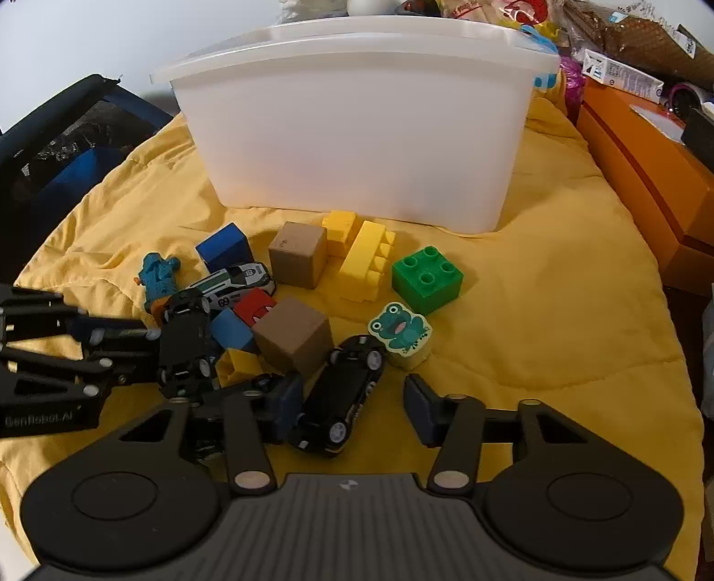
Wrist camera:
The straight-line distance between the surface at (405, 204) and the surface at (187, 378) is 0.170 meters.
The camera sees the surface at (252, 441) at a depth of 0.067 meters.
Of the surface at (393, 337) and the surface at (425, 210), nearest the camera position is the surface at (393, 337).
